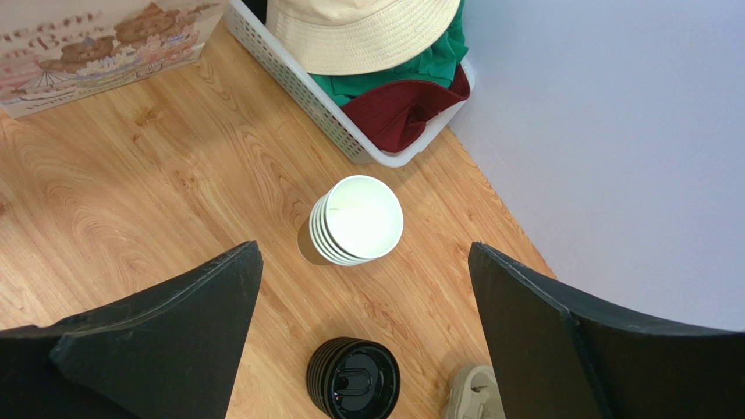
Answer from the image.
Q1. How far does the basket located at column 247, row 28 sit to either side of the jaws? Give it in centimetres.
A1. left 15.4

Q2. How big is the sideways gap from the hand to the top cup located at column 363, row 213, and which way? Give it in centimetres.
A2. left 0.4

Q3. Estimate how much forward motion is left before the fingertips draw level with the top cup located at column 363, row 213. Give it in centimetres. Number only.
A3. 17.0

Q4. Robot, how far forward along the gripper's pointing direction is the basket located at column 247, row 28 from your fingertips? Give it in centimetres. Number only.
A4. 39.5

